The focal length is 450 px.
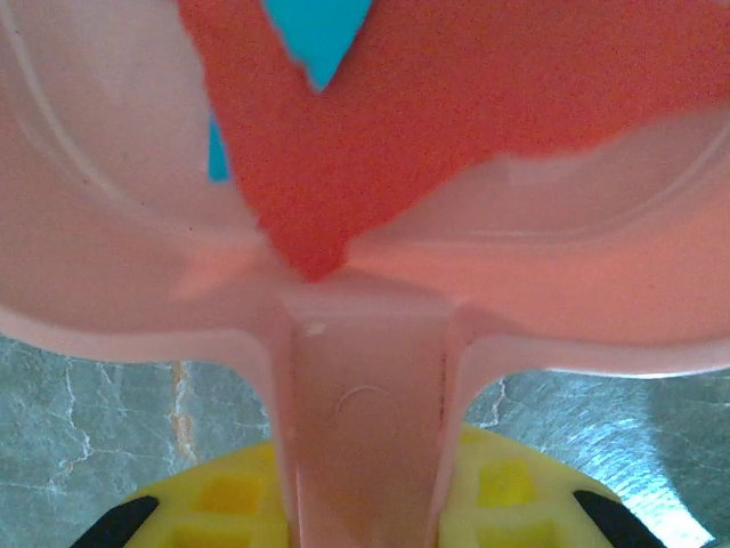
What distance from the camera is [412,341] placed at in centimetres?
6.2

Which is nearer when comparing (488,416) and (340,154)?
(340,154)

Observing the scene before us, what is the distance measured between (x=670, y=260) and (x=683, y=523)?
0.129 metres

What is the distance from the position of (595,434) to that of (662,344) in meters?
0.078

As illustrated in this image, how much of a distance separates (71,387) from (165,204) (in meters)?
0.070

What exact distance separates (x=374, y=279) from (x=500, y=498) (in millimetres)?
42

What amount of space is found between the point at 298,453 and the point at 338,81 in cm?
5.7

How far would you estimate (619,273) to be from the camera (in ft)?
0.238

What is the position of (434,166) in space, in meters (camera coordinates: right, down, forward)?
(0.012, -0.018, 0.075)

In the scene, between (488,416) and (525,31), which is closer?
(525,31)

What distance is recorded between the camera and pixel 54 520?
151mm

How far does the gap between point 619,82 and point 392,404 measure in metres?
0.062

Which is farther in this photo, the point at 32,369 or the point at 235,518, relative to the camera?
the point at 32,369

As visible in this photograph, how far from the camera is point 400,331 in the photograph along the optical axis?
0.062 m

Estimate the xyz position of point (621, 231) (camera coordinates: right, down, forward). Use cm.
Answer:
(4.6, -0.8, 7.8)

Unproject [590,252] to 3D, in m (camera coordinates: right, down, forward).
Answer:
(0.040, -0.004, 0.077)

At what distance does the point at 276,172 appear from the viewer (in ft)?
0.242

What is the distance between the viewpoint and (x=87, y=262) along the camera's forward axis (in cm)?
7.2

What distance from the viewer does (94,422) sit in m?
0.126

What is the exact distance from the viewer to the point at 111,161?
8.1 centimetres

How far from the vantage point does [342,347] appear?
0.206 feet
